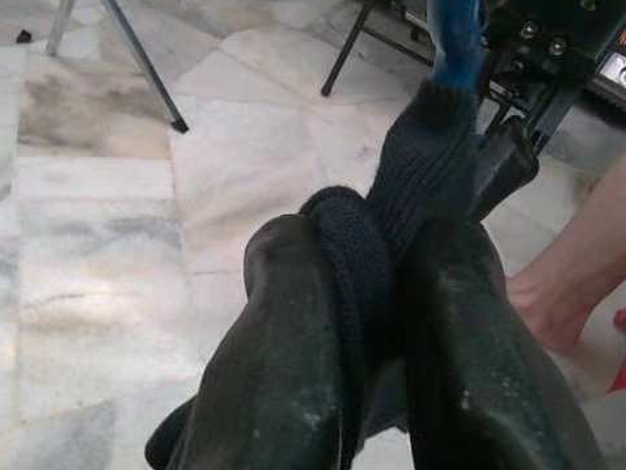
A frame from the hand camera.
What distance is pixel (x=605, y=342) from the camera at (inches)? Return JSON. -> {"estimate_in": 39.9}
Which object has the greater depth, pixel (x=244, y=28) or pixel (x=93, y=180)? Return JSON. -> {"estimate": "pixel (x=244, y=28)"}
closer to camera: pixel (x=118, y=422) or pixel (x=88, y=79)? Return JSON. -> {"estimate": "pixel (x=118, y=422)"}
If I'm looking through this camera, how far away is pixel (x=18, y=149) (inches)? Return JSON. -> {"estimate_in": 41.6}
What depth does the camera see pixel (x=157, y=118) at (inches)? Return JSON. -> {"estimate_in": 45.8}
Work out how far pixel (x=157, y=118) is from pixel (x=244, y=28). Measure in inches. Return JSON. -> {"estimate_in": 17.1}
